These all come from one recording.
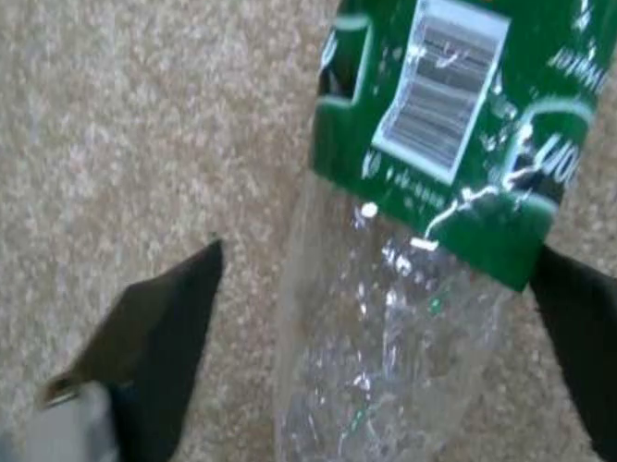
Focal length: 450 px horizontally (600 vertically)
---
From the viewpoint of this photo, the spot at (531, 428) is 13 centimetres away.
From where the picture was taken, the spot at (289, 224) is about 17 centimetres away.
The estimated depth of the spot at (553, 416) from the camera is 13 centimetres.
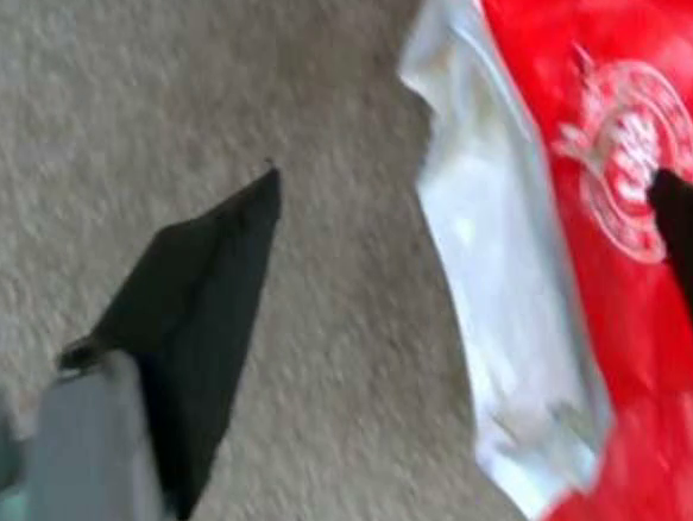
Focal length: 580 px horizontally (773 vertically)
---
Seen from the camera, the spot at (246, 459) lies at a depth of 20 centimetres.
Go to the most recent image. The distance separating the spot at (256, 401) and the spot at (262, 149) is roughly 6 centimetres.
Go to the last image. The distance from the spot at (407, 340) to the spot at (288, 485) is 5 centimetres.
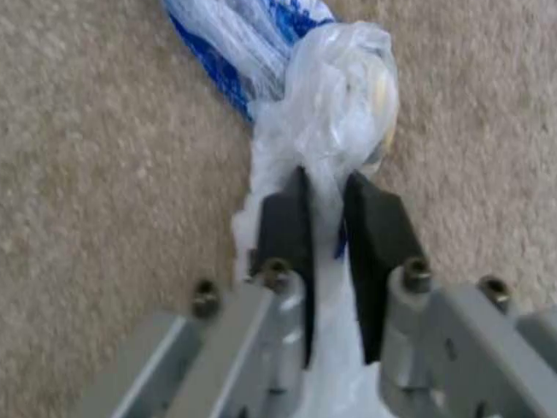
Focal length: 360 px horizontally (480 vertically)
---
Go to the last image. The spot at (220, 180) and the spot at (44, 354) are 8 centimetres apart.
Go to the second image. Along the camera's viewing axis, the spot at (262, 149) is 21 centimetres out.
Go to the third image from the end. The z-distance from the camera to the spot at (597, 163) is 13 centimetres.
